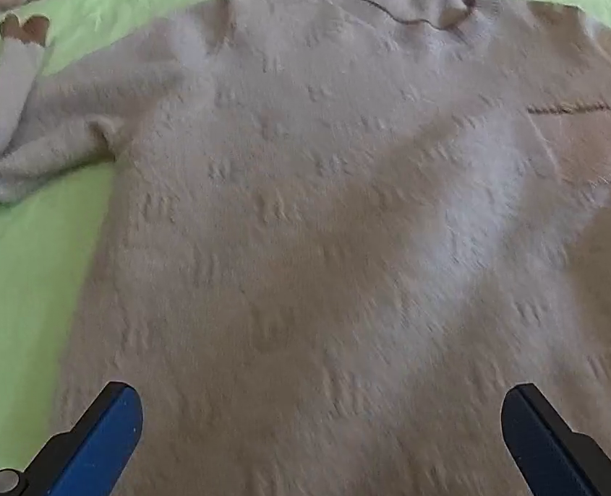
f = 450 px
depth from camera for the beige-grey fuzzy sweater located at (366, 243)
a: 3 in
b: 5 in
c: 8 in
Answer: c
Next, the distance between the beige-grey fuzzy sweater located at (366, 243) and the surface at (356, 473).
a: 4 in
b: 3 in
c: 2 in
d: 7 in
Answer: a
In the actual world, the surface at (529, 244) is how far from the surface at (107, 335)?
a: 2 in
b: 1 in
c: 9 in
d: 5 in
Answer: c
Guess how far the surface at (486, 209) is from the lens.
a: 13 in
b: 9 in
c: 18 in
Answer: b
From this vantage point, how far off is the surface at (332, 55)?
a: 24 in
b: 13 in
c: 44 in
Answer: b
